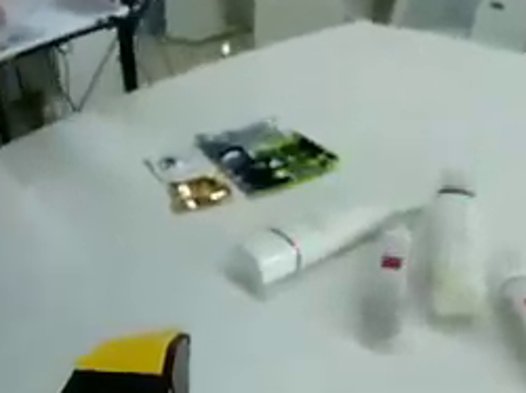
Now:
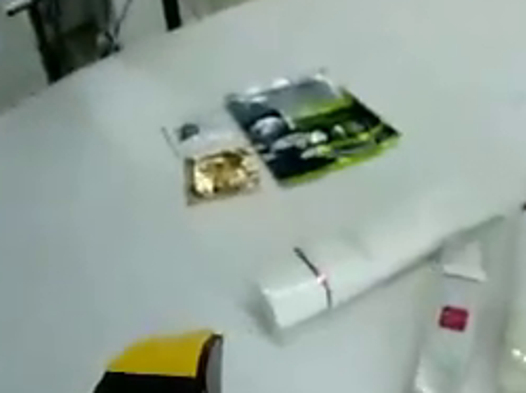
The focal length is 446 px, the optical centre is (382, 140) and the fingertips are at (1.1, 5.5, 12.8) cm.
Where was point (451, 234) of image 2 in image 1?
[387, 217]
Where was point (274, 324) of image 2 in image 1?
[259, 282]
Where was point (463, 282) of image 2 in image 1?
[397, 241]
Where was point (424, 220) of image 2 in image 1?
[366, 208]
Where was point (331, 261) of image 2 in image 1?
[297, 234]
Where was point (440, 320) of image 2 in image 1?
[382, 265]
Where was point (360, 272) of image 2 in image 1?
[318, 245]
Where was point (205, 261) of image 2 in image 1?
[191, 251]
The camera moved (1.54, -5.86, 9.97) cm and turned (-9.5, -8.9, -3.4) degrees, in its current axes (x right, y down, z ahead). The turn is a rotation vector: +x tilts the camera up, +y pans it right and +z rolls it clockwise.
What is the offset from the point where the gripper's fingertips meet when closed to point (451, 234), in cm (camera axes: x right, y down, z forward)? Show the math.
Match in image 1: (387, 217)
Lens distortion: small
Without the rotation = (387, 217) rotated by (9.5, 8.9, 3.4) degrees = (454, 145)
Parallax in y = 145 − 234 = -89 px
Pixels from centre = 145 − 140 = 5 px
Depth = (focal length × move down − pixels from centre × move ahead) / parallax = (446 × (-5.86) − 5 × 9.97) / (-89) = (-2613.56 − 49.85) / (-89) = -2663.41 / (-89) = 29.9 cm
Right of the camera = (x − centre x) × depth / focal length = (451 − 382) × 29.9 / 446 = 4.6 cm
Down from the camera = (y − centre y) × depth / focal length = (234 − 140) × 29.9 / 446 = 6.3 cm
From the fingertips = (right, down, depth) − fingertips = (4.6, 6.3, 29.9) − (1.1, 5.5, 12.8) = (3.5, 0.8, 17.1) cm
Between the fingers? no
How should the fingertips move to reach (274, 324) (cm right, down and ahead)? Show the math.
Match in image 1: (259, 282)
Lens distortion: noticeable, but triangulation still works here
Without the rotation = (259, 282) rotated by (9.5, 8.9, 3.4) degrees = (329, 196)
Parallax in y = 196 − 324 = -128 px
Pixels from centre = 196 − 140 = 56 px
Depth = (focal length × move down − pixels from centre × move ahead) / parallax = (446 × (-5.86) − 56 × 9.97) / (-128) = (-2613.56 − 558.32) / (-128) = -3171.88 / (-128) = 24.8 cm
Right of the camera ≈ -6.6 cm
Down from the camera ≈ 11.1 cm
From the fingertips = (right, down, depth) − fingertips = (-6.6, 11.1, 24.8) − (1.1, 5.5, 12.8) = (-7.7, 5.6, 12.0) cm
Between the fingers? no
